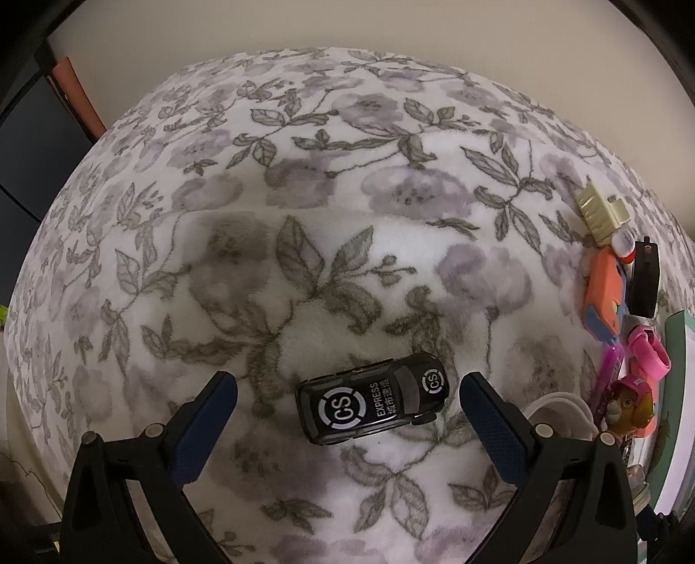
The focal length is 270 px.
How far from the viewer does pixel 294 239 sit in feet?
0.49

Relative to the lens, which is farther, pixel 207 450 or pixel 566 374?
pixel 566 374

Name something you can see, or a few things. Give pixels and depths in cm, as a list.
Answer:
- floral blanket (304,226): 14.9 cm
- small black toy car (372,398): 10.1 cm

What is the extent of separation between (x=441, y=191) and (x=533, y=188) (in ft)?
0.30

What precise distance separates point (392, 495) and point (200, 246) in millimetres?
186

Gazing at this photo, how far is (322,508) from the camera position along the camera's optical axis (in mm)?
106

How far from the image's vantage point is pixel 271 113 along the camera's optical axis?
8.24 inches

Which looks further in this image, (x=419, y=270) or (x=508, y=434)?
(x=419, y=270)

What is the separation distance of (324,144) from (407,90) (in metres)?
0.13

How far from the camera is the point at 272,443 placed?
0.12m

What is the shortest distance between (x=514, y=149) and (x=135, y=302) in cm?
33.4

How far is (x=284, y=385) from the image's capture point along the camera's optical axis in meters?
0.13

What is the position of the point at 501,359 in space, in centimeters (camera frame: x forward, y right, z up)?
(12.8, 8.6, -3.4)

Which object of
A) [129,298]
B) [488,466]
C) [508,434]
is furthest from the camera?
[129,298]

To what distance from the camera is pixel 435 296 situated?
14.1 cm

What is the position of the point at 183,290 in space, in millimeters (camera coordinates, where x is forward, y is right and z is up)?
(149, -105, 5)

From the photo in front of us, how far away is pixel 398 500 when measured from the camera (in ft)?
0.35

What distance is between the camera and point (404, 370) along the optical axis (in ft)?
0.36
